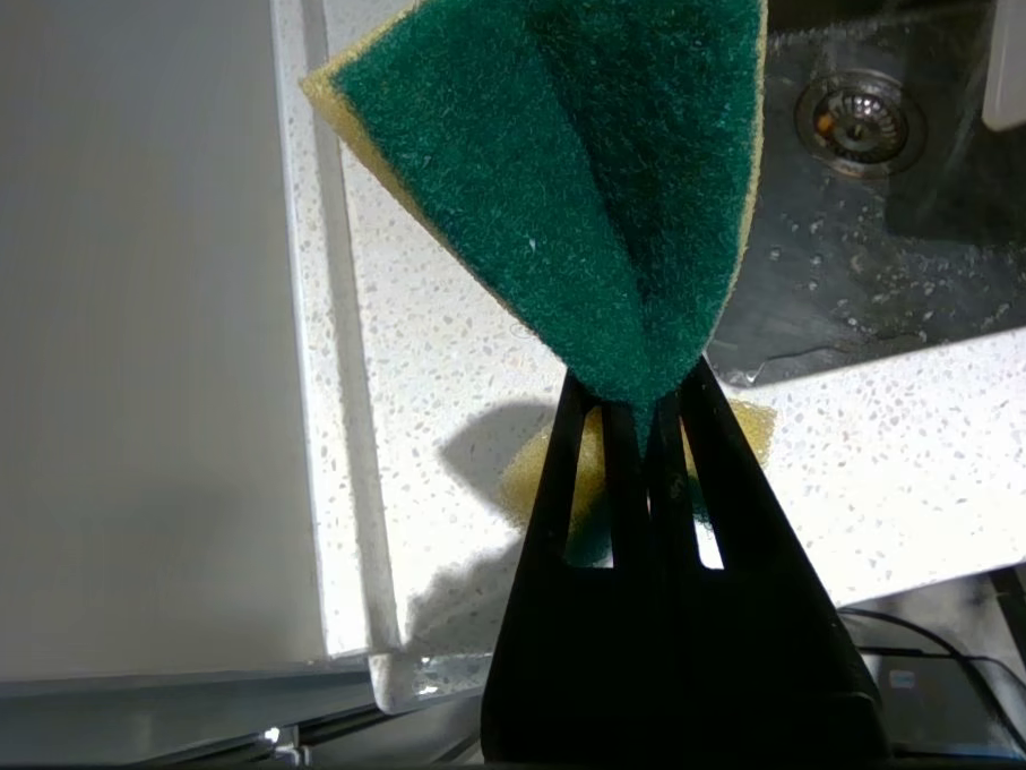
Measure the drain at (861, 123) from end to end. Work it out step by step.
Real size ≈ 11.5 cm
Opposite edges: (796, 123), (924, 123)
Size in the image = 924 - 796 = 128 px
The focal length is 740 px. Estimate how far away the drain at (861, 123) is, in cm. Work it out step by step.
Distance from the camera = focal length · real size / size in the image = 740 · 11.5 / 128 = 66.5 cm
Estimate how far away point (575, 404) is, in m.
0.111
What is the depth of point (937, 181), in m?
0.641
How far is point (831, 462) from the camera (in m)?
0.327
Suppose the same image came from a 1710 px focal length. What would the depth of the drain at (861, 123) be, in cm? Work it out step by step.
Distance from the camera = focal length · real size / size in the image = 1710 · 11.5 / 128 = 153.6 cm
